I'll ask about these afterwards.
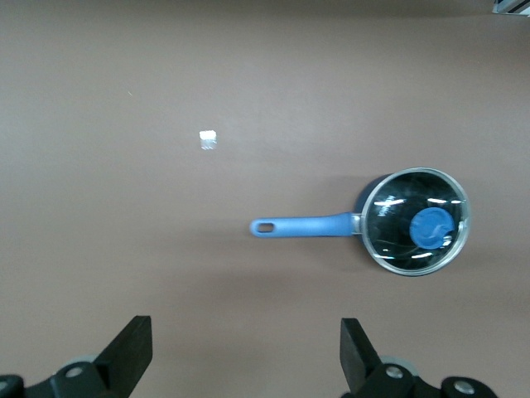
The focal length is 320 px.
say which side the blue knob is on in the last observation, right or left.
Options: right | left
right
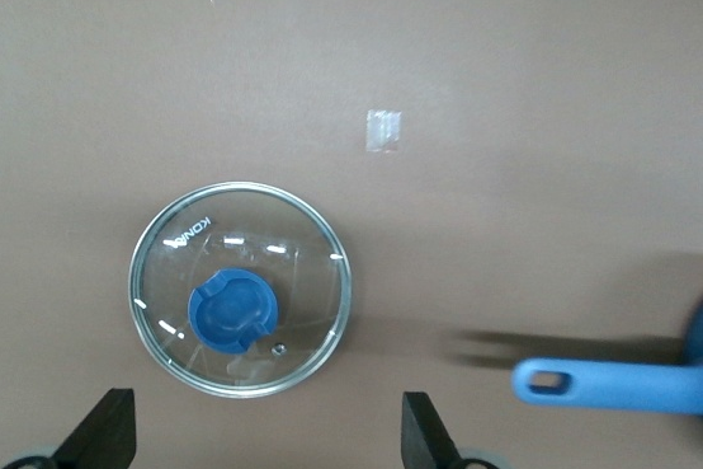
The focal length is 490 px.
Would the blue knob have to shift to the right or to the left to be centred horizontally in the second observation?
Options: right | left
right
